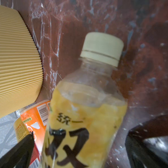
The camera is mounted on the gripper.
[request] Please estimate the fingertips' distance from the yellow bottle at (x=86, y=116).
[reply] It's 4.7 centimeters.
